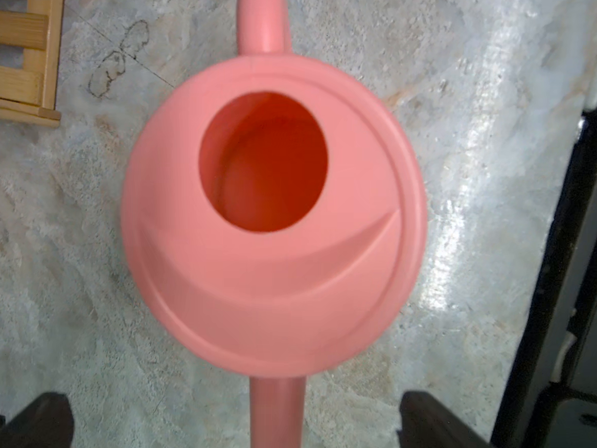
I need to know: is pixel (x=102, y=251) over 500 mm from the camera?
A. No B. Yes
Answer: A
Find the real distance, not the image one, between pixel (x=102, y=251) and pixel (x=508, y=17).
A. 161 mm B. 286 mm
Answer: B
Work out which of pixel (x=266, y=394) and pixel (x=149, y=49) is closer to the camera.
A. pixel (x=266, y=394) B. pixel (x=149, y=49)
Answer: A
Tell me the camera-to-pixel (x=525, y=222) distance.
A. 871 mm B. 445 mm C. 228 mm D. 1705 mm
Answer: C
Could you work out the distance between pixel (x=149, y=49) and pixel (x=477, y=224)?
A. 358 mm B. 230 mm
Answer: B
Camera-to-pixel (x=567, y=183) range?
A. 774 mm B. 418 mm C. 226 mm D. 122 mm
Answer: C
